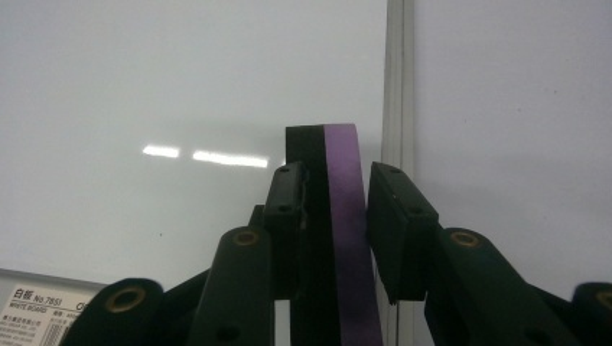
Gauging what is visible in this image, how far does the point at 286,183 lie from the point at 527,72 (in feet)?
0.62

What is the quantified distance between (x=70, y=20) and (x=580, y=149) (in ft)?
1.14

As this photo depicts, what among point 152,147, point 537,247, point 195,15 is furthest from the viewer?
point 195,15

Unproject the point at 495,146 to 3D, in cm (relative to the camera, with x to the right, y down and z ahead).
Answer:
(10.8, -1.5, 17.8)

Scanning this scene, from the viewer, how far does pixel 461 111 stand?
187 millimetres

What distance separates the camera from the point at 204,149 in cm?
18.3

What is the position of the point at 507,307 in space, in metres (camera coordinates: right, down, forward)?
(0.033, 0.022, 0.051)

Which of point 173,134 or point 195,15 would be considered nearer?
point 173,134

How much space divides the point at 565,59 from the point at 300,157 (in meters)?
0.20

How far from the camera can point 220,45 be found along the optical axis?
21.2 cm

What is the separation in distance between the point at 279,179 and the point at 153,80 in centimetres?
15.8

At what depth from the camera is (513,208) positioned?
0.16 m

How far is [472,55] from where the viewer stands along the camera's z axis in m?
0.20

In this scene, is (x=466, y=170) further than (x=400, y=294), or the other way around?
(x=466, y=170)

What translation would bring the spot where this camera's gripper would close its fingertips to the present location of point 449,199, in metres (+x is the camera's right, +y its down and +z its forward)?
(0.068, 0.008, 0.056)

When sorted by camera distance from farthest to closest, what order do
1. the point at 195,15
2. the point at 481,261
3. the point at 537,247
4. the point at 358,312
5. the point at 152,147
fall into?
the point at 195,15, the point at 152,147, the point at 537,247, the point at 358,312, the point at 481,261

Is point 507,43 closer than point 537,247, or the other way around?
point 537,247

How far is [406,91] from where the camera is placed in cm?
18.7

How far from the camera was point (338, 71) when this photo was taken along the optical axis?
19.7 centimetres

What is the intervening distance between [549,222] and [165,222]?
200 mm

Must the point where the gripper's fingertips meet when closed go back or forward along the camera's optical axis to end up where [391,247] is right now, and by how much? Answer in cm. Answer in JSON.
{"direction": "back", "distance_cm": 3.4}

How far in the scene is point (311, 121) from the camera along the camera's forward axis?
0.604ft

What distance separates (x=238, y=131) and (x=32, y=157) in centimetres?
12.7

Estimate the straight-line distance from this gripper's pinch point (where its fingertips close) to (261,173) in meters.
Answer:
0.07

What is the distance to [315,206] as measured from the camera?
9.7 centimetres

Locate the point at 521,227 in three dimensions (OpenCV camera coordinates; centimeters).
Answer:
(11.1, 2.8, 16.0)

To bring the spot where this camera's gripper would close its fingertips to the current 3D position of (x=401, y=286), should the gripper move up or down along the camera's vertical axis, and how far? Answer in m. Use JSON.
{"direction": "down", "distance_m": 0.021}
